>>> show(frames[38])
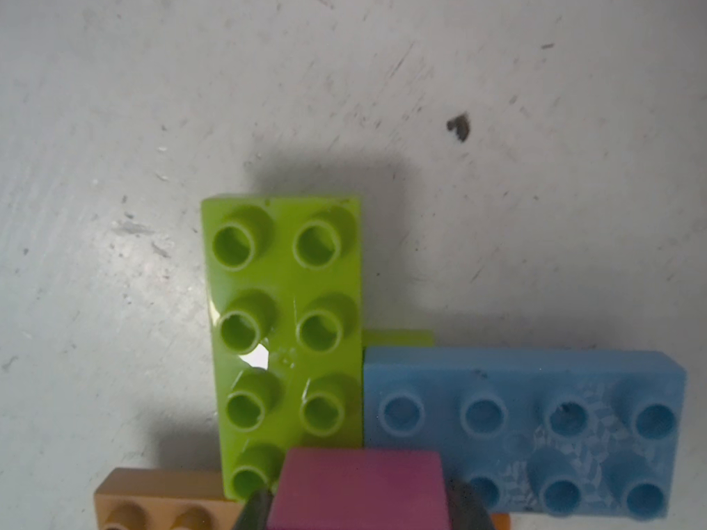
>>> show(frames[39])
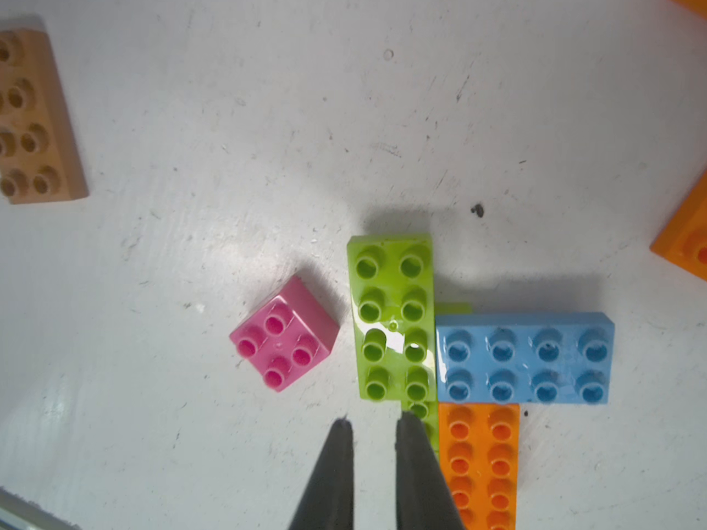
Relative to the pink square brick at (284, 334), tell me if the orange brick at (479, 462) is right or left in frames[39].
Right.
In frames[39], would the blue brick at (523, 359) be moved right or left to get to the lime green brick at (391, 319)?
Left.
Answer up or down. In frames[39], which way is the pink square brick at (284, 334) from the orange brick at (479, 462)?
Up.
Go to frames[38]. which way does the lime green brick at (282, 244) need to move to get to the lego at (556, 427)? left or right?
Right.
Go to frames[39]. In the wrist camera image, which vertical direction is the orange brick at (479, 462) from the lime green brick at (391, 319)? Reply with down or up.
Down.
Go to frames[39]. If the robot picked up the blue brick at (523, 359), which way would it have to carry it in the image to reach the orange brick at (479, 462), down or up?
Down.
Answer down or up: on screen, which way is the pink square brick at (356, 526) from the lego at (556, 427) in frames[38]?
Down.
